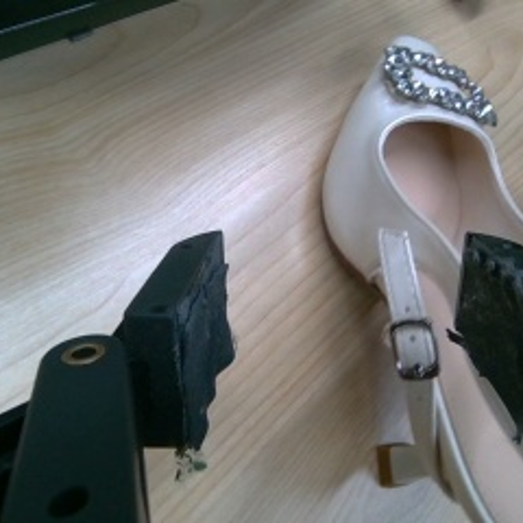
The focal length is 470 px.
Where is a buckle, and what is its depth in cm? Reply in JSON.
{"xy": [417, 365], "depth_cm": 11.5}
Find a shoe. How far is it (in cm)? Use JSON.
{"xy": [419, 136], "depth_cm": 22.6}
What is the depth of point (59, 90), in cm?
18.5
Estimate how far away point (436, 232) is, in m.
0.17
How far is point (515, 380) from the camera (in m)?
0.08
